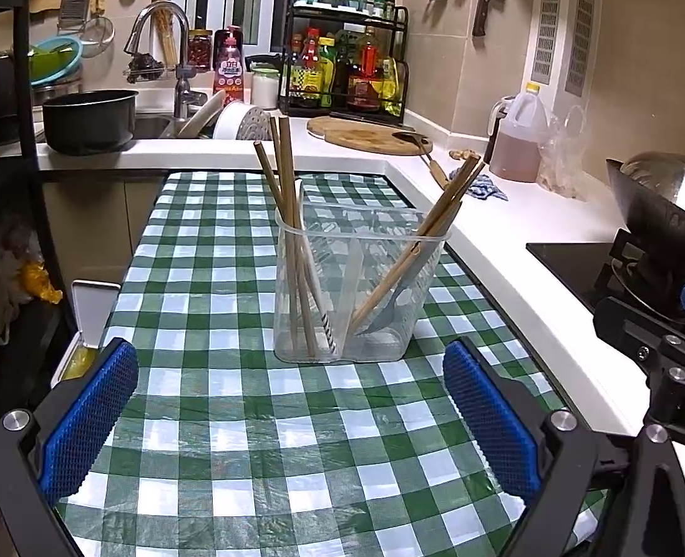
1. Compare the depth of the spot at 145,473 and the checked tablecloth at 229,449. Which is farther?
The checked tablecloth at 229,449.
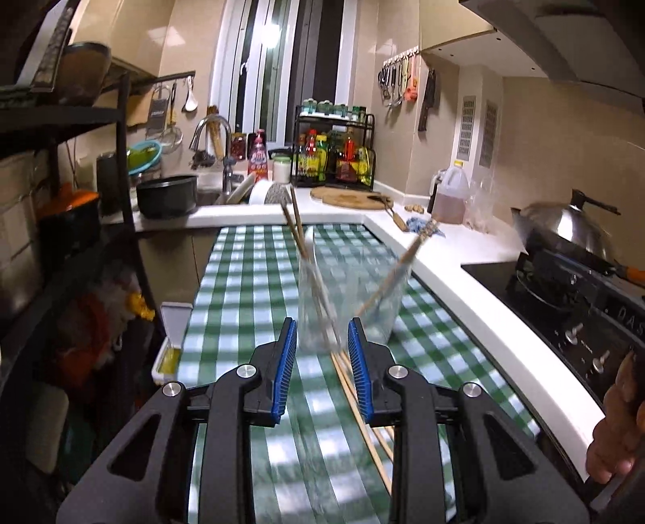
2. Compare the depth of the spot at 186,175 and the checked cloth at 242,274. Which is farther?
The spot at 186,175.
